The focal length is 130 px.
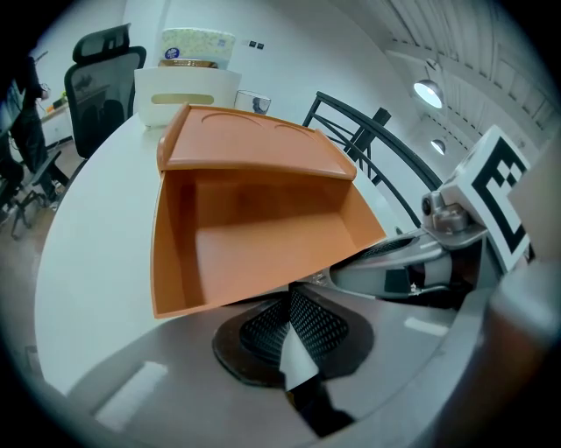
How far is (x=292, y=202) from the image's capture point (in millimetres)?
191

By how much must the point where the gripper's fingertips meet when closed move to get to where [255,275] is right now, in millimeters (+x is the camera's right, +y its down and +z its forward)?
(-37, 3, 21)

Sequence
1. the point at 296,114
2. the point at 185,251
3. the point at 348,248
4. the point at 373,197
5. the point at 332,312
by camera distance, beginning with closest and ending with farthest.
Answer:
the point at 332,312 < the point at 185,251 < the point at 348,248 < the point at 373,197 < the point at 296,114

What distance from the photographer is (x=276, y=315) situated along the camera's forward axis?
8.6 centimetres

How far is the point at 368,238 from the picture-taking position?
18.5 cm

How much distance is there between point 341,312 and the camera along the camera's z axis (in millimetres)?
61

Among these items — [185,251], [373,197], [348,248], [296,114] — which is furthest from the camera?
[296,114]

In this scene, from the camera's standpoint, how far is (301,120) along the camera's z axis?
208.6 centimetres

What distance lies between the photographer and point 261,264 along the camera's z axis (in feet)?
0.444

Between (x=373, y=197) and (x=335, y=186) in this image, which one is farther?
(x=373, y=197)

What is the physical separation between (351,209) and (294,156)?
0.426 ft

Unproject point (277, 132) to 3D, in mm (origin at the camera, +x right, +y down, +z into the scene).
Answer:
(-8, -123, 162)

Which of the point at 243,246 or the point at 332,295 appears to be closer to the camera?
the point at 332,295

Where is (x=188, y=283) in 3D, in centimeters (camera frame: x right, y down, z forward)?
(-9.5, 6.2, 10.9)

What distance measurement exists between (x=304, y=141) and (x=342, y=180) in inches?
3.53

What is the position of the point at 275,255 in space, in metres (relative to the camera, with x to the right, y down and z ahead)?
(-0.008, 0.038, 0.141)

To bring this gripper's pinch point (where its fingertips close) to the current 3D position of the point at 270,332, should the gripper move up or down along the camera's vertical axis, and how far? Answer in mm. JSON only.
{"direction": "down", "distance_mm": 27}

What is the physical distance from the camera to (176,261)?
0.096 m

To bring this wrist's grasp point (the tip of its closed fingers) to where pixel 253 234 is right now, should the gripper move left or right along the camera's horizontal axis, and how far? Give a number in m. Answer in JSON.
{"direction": "left", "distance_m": 0.041}

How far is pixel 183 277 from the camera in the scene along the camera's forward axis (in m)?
0.109

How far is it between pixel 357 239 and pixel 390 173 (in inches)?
115.24

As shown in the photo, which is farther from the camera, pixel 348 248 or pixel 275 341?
pixel 348 248

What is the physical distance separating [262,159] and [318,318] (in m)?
0.134

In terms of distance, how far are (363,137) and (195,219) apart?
215.3 centimetres

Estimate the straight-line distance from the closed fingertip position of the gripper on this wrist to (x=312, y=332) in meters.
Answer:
0.044

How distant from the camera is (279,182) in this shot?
19.7 cm

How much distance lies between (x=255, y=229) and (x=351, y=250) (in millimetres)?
150
